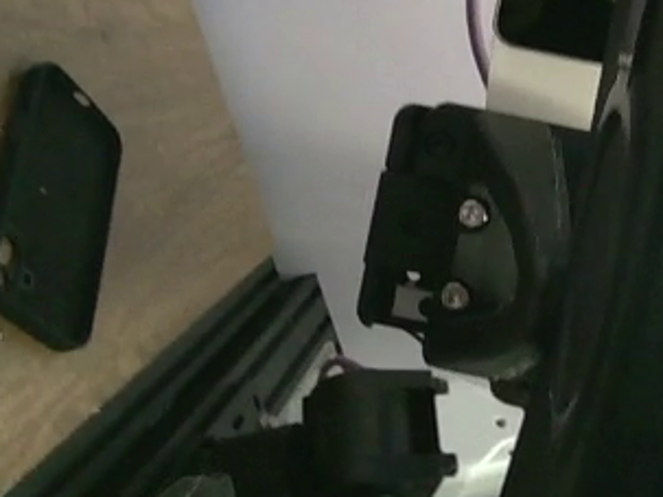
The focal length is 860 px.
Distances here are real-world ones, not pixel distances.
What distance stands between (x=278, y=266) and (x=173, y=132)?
0.221 meters

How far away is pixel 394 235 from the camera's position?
23.8cm

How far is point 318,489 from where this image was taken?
0.474 metres

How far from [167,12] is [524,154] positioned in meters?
0.534

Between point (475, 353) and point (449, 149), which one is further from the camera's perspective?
point (449, 149)

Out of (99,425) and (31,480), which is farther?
(99,425)

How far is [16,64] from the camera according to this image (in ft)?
1.583

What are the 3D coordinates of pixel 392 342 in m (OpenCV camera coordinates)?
(0.060, 0.089, 0.825)

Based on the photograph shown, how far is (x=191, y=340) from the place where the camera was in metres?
0.587

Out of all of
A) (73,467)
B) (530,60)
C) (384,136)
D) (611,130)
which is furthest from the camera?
(384,136)

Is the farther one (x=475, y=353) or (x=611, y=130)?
(x=475, y=353)

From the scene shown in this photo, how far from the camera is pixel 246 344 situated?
0.660 metres

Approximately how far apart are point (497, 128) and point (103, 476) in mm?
339

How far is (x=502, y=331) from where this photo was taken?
174 millimetres

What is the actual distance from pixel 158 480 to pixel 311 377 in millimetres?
267

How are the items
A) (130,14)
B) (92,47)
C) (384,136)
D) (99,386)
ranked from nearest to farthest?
(99,386) → (92,47) → (130,14) → (384,136)

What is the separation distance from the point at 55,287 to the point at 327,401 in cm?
15.4

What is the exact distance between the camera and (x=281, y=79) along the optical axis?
777 millimetres

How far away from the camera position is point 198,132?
0.676m

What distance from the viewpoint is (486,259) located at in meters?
0.213

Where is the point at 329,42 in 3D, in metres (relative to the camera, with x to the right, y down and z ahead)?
(-0.001, -0.182, 0.758)

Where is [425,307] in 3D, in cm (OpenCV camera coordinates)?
(2.6, 1.6, 23.6)

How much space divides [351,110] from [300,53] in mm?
67
